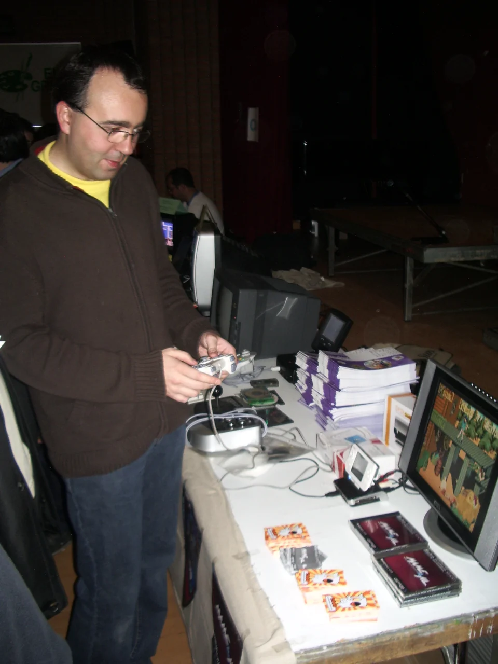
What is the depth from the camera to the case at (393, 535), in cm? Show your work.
Edge pixels: (350, 521), (427, 545)
Physical span parallel to the image plane ≈ 18.4 cm
Span in the image = √((427 - 350)² + (545 - 521)²) = 81 px
Focal length ≈ 670 px
Distance = focal length · physical span / span in the image = 670 · 18.4 / 81 = 152.2 cm
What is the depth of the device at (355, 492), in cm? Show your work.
Edge pixels: (334, 480), (385, 495)
Physical span parallel to the image plane ≈ 13.5 cm
Span in the image = √((385 - 334)² + (495 - 480)²) = 53 px
Distance = focal length · physical span / span in the image = 670 · 13.5 / 53 = 170.7 cm
